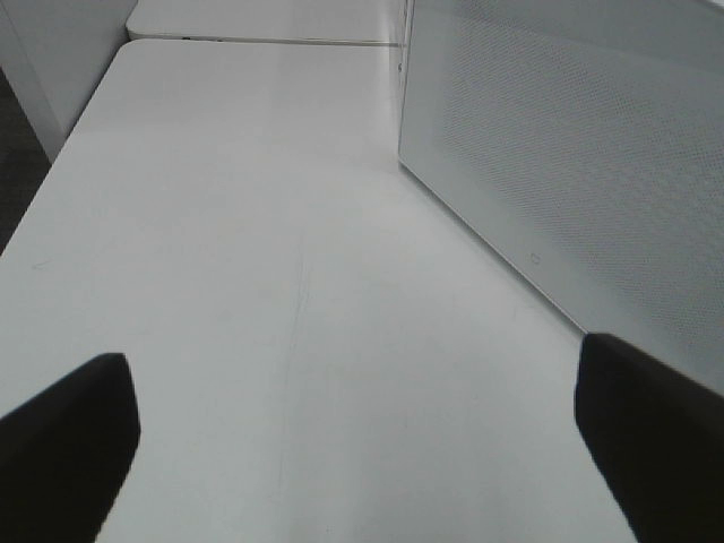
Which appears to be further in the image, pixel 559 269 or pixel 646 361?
pixel 559 269

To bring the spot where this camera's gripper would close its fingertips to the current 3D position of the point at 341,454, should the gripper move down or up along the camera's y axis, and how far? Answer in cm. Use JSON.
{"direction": "down", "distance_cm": 10.6}

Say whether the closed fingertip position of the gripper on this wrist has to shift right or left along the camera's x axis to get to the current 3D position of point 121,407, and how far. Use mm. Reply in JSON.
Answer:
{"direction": "left", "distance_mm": 48}

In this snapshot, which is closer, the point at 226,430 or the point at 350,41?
the point at 226,430

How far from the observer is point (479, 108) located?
41.8 centimetres

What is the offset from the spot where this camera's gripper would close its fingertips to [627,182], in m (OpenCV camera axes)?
(0.159, -0.070, 0.213)

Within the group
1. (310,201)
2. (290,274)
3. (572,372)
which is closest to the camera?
(572,372)

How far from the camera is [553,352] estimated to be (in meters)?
0.427

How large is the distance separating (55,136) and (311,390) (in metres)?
0.406

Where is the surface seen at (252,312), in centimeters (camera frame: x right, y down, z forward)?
(-8.6, 5.3, 44.7)

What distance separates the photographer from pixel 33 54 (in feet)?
1.733

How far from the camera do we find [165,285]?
463 millimetres

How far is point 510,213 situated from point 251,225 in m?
0.229

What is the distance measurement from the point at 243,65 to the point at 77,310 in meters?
0.375

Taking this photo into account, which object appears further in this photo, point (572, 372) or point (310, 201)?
point (310, 201)

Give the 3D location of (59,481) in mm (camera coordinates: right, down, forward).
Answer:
(-49, 38, 92)

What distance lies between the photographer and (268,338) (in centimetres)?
43.1

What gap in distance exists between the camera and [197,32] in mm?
736

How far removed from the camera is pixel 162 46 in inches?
28.12

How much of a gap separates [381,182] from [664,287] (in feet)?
0.913

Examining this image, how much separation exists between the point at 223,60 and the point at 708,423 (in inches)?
27.56

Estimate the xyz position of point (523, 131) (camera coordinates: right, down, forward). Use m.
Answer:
(0.114, -0.080, 0.390)

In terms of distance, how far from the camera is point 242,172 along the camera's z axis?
0.558 metres

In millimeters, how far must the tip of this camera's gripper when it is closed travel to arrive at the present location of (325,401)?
289

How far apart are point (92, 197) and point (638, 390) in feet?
1.747

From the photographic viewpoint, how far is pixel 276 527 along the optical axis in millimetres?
343

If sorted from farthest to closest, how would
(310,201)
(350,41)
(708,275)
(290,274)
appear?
(350,41) > (310,201) > (290,274) > (708,275)
